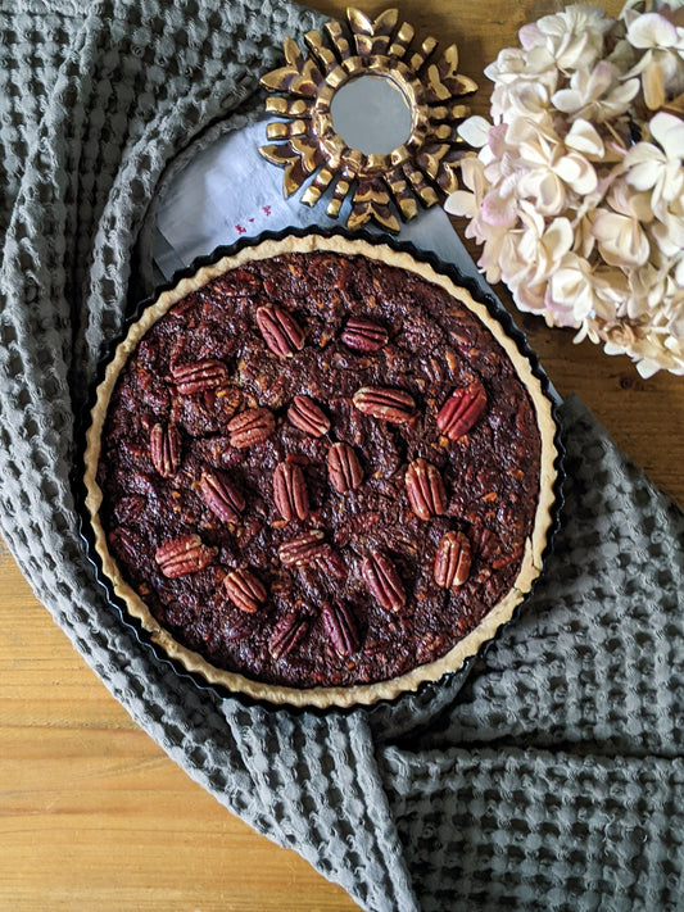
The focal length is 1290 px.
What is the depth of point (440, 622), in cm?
64.6
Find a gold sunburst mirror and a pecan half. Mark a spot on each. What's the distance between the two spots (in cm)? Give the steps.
Gold sunburst mirror: pixel (367, 119), depth ≈ 68.9 cm
Pecan half: pixel (425, 489), depth ≈ 64.3 cm
Offset across the image ≈ 19.8 cm
Depth offset = 68.9 - 64.3 = 4.6 cm
Total distance = √(offset across the image² + depth offset²) = √(19.8² + 4.6²) = 20.3 cm
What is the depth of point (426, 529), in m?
0.65
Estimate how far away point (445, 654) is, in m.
0.65
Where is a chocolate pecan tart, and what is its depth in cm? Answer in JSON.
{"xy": [321, 473], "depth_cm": 65.2}
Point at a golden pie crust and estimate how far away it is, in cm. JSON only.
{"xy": [327, 692], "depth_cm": 64.2}
